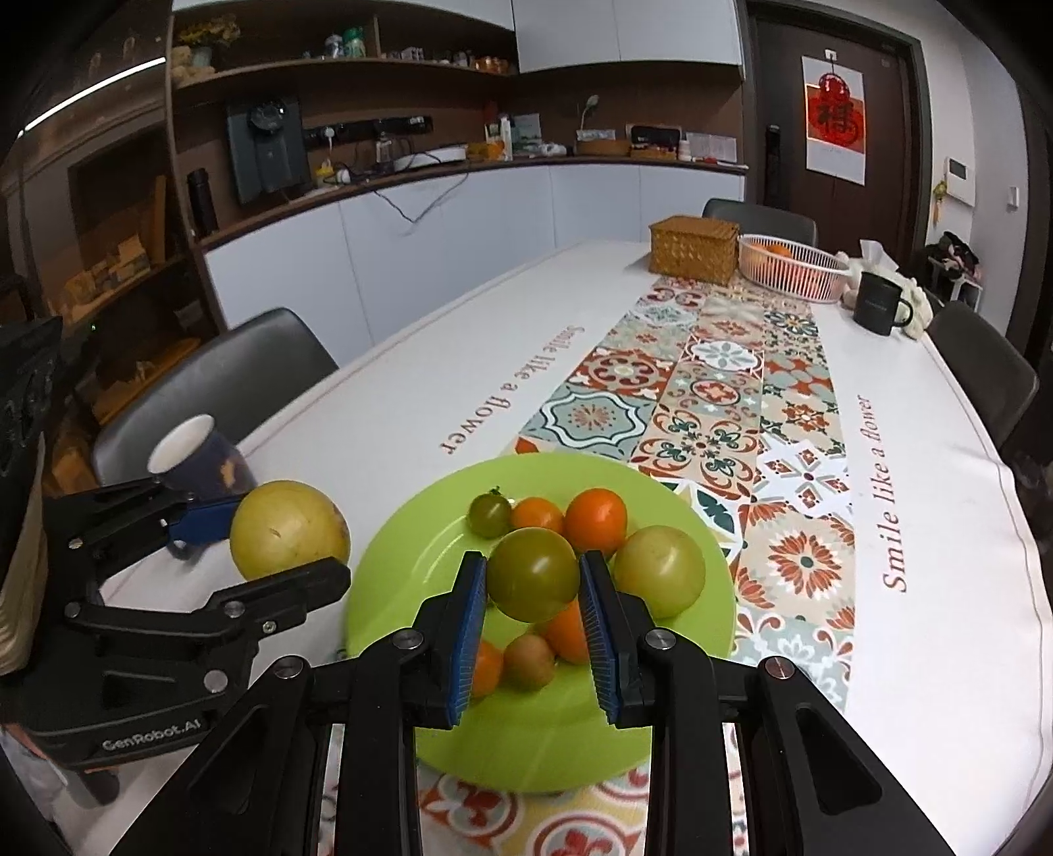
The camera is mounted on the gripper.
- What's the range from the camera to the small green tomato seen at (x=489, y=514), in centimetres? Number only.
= 25.0
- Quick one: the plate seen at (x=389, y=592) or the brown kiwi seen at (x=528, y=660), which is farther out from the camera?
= plate
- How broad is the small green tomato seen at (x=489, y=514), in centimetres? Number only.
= 2.8
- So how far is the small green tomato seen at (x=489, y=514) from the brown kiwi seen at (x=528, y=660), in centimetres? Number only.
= 10.0
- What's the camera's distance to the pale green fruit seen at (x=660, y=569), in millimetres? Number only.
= 186
